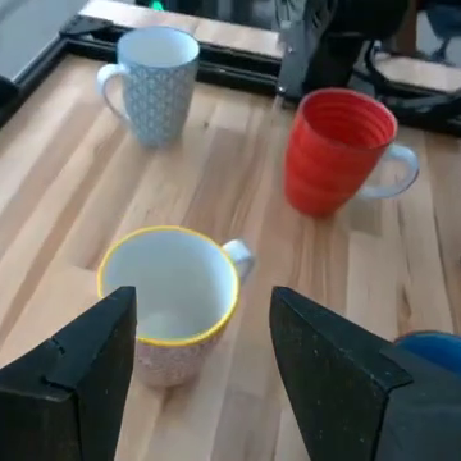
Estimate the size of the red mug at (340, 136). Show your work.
Actual span: about 10.3 cm
Endpoints: (328, 88), (356, 195)
Apparent span = sqrt((356 - 328)^2 + (195 - 88)^2) = 111 px
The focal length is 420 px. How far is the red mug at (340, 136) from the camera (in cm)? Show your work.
Depth = focal length * actual span / apparent span = 420 * 10.3 / 111 = 39.0 cm
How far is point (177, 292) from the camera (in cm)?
29.4
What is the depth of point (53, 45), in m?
0.578
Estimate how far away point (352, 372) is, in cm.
6.9
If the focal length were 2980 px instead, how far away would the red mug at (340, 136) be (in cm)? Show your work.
Depth = focal length * actual span / apparent span = 2980 * 10.3 / 111 = 276.5 cm
